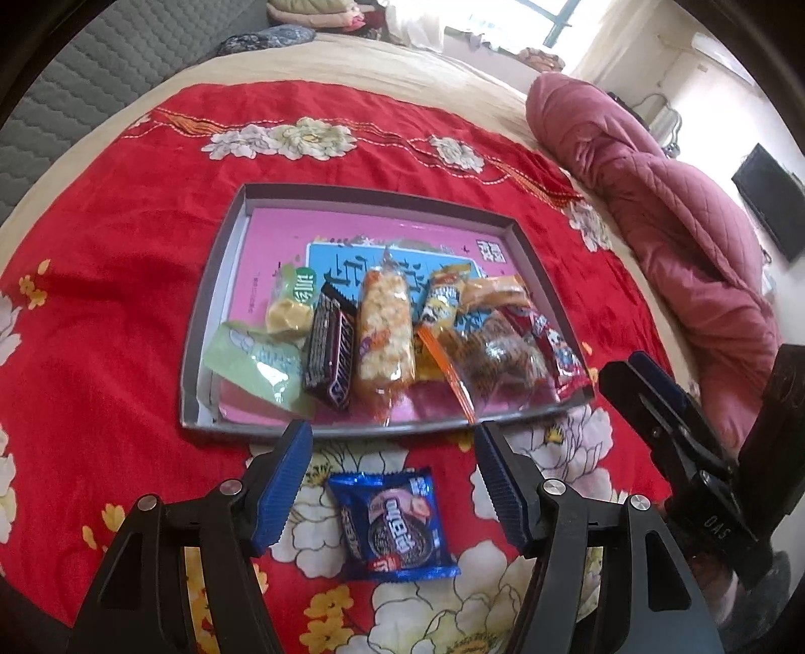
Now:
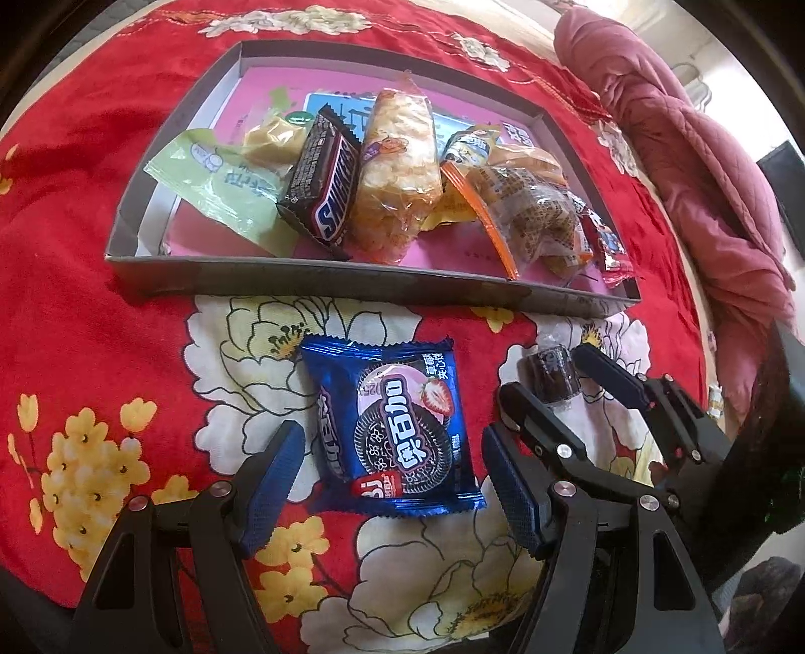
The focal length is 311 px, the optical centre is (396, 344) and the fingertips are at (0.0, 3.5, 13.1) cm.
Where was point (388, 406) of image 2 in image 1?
[388, 516]
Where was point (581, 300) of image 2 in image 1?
[537, 416]
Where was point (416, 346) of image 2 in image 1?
[405, 473]
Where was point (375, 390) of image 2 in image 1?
[379, 507]
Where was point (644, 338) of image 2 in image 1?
[606, 422]
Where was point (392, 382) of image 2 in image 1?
[390, 501]
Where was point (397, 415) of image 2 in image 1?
[394, 521]
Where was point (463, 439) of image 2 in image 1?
[440, 531]
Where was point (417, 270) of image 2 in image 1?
[401, 430]
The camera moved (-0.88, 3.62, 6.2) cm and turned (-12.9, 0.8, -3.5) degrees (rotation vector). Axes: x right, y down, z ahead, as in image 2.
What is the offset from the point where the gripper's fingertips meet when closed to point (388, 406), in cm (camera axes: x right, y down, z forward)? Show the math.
Match in image 1: (388, 516)
Lens distortion: too large to triangulate
Depth ≈ 11.1 cm
Right of the camera = (x - centre x) · depth / focal length = (388 - 396) · 11.1 / 311 = -0.3 cm
Down from the camera = (y - centre y) · depth / focal length = (406 - 344) · 11.1 / 311 = 2.2 cm
Offset = (right, down, depth) - fingertips = (-0.3, 2.2, 11.1) - (0.0, 3.5, 13.1) = (-0.3, -1.3, -2.0) cm
If I closed now, would that point be between the fingertips? maybe
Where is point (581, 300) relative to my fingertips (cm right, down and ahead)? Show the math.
Match in image 1: (537, 416)
Lens distortion: too large to triangulate
Depth ≈ 15.5 cm
Right of the camera ≈ 10.7 cm
Down from the camera ≈ -2.6 cm
Offset = (right, down, depth) - fingertips = (10.7, -2.6, 15.5) - (0.0, 3.5, 13.1) = (10.7, -6.1, 2.4) cm
If I closed now, would that point be between the fingertips? no
